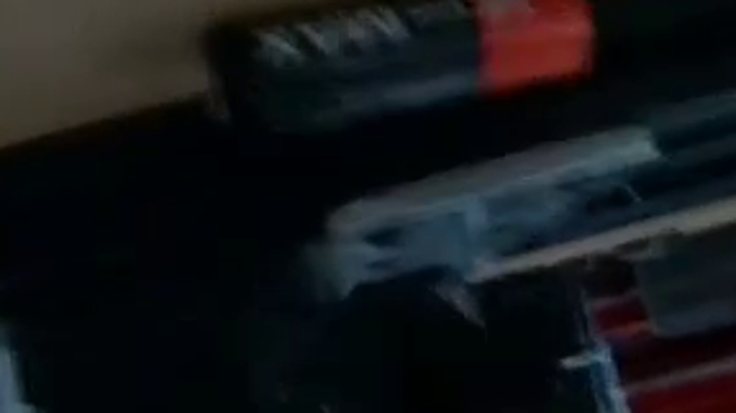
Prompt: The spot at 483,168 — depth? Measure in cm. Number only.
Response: 12.3

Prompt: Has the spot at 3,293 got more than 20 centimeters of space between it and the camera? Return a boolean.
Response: false

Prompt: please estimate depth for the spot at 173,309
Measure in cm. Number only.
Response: 11.2

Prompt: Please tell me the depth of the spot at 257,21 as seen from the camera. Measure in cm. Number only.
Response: 10.3

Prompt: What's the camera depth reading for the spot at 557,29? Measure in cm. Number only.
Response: 10.8

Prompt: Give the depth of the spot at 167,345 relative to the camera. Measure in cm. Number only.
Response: 11.1

